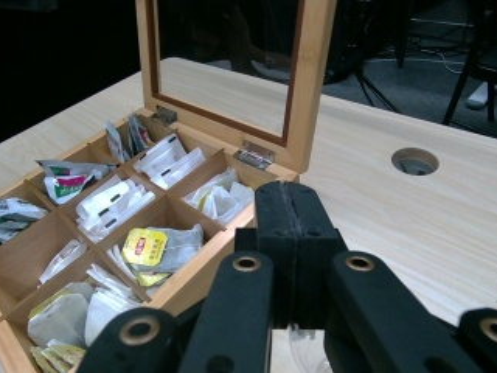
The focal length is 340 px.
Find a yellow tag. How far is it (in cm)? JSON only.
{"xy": [145, 244], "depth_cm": 26.2}
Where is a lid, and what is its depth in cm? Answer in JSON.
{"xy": [261, 87], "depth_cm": 30.2}
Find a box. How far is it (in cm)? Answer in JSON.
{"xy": [190, 87], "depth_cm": 35.3}
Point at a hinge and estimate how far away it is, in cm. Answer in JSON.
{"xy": [257, 156], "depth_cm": 30.8}
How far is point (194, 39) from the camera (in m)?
0.330
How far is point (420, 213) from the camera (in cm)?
33.0
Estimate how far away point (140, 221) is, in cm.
27.4
